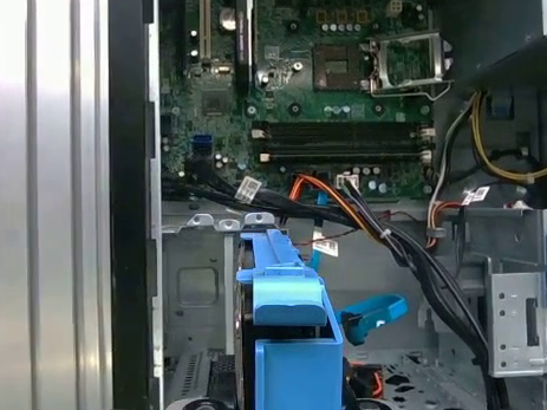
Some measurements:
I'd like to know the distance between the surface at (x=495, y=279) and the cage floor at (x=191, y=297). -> About 25.1 centimeters.
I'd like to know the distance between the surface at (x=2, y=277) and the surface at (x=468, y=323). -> About 38.5 centimeters.
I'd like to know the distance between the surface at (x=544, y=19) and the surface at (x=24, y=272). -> About 44.4 centimeters.
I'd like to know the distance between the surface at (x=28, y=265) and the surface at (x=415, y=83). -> About 37.8 centimeters.
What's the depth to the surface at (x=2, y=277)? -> 40.9 centimeters, roughly.
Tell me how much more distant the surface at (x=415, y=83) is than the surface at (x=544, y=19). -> Looks like 11.8 centimeters.
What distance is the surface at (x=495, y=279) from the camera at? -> That's 28.1 centimeters.
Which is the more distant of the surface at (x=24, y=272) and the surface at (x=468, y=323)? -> The surface at (x=24, y=272) is further.
